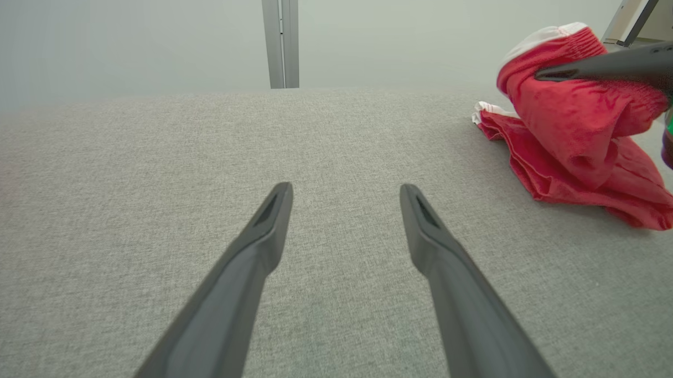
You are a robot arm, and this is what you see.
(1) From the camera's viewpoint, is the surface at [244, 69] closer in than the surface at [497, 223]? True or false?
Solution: false
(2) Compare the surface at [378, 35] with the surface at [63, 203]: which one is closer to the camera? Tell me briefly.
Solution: The surface at [63, 203] is the nearer one.
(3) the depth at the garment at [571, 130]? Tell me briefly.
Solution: Somewhere near 18.4 cm.
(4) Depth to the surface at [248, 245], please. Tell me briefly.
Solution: Somewhere near 7.7 cm.
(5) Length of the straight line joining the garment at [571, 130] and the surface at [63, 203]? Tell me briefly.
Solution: Estimated: 36.9 cm.
